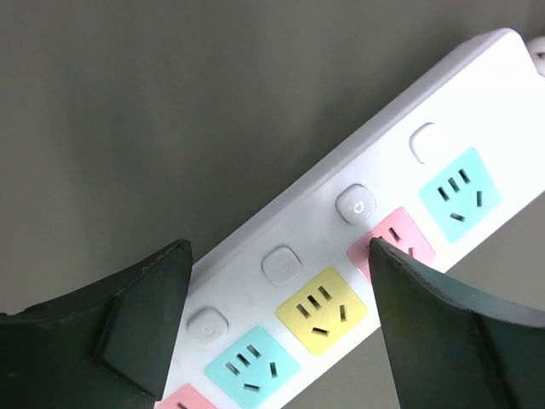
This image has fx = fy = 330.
Scanning the photo from top to bottom, which of the power strip or the small plain white square block at x=281, y=266 would you reach first?
The power strip
If a finger tracing straight across the picture must touch the small plain white square block at x=281, y=266 before the power strip, does it start from the right or left?
Left
If an object at the centre and the power strip were listed from right to left, would the power strip be listed after or before the centre object?
Before
